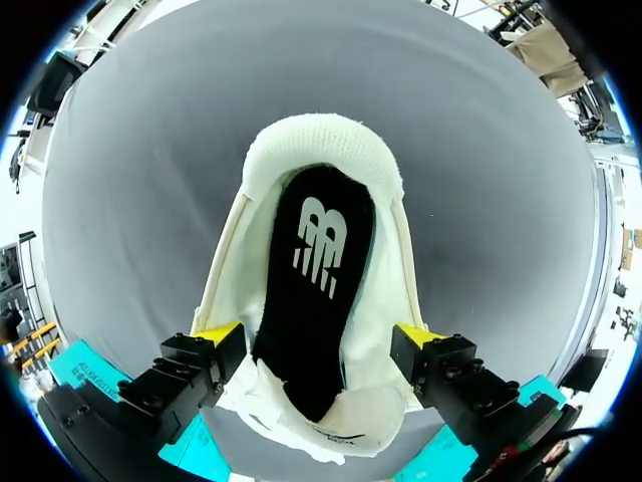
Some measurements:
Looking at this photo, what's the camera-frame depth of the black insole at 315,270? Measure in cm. Roughly 12.7cm from the viewpoint.
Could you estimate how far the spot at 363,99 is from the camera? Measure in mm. It's 148mm away.
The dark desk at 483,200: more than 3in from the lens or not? Yes
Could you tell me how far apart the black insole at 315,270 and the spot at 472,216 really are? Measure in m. 0.161m or so.
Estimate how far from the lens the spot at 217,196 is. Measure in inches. I'd say 6.3in.
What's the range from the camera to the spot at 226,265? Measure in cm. Estimated at 9.2cm.
